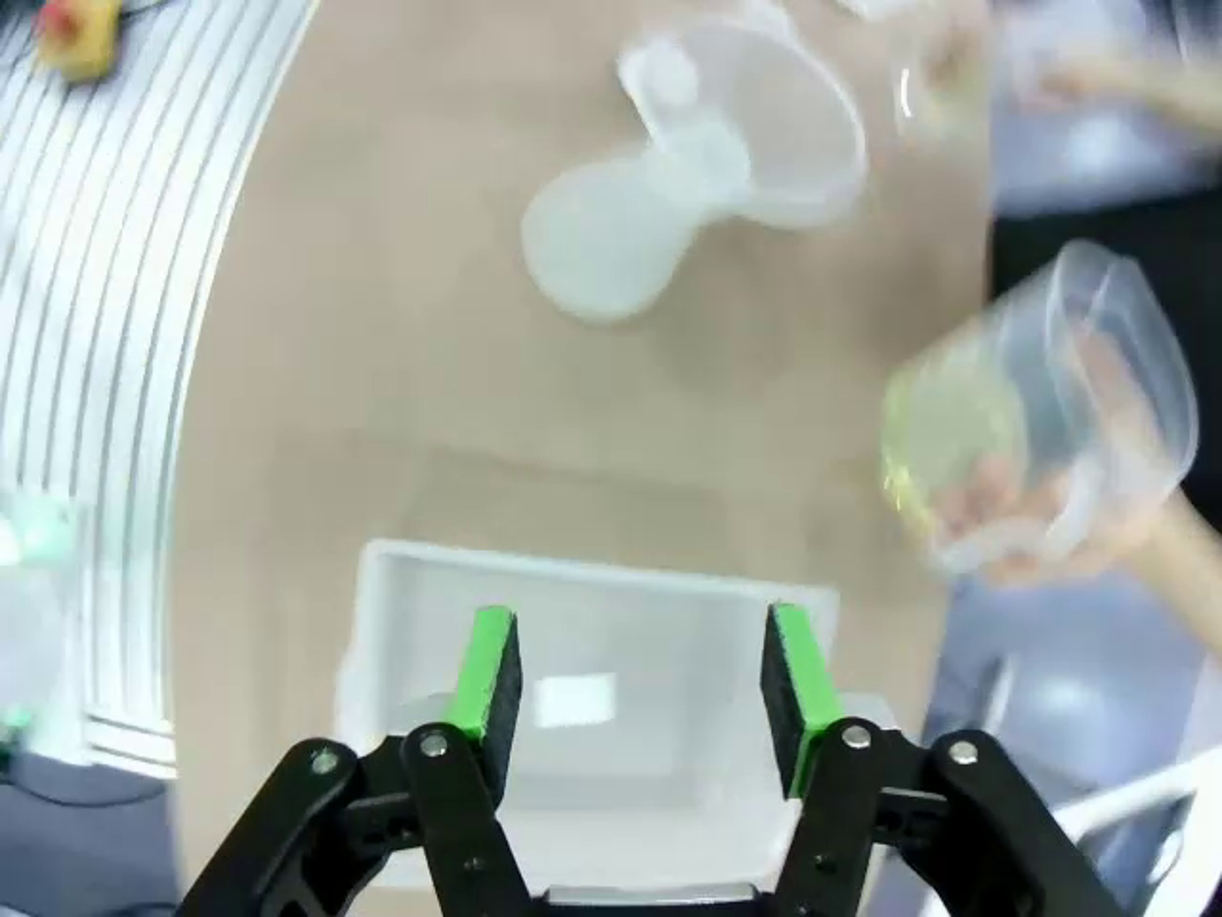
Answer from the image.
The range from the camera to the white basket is 0.456 m.
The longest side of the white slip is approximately 0.057 m.
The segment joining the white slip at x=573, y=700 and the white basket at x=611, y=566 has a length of 0.096 m.
